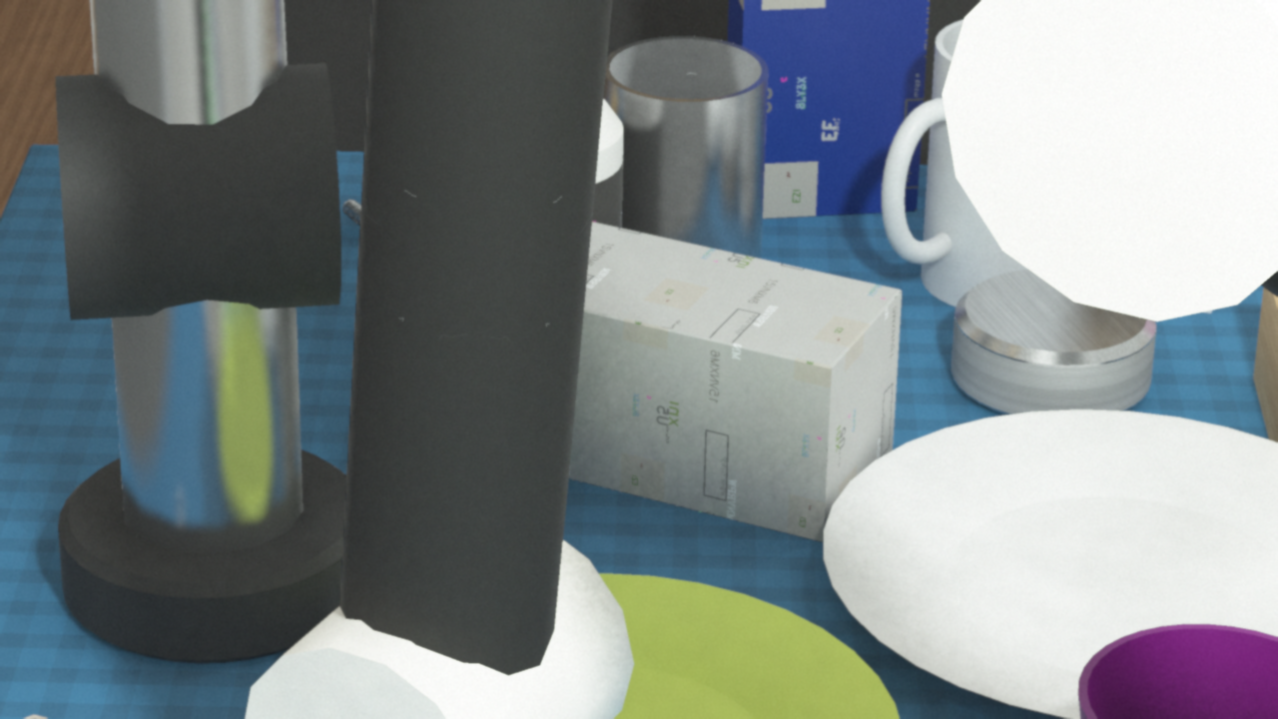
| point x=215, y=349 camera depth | 4.1 feet |
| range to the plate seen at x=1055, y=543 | 4.5 feet |
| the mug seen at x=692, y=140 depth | 4.9 feet |
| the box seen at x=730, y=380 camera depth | 4.4 feet |
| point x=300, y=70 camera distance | 4.1 feet |
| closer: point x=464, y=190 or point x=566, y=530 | point x=464, y=190 |
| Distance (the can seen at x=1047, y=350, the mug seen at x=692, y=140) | 0.6 feet |
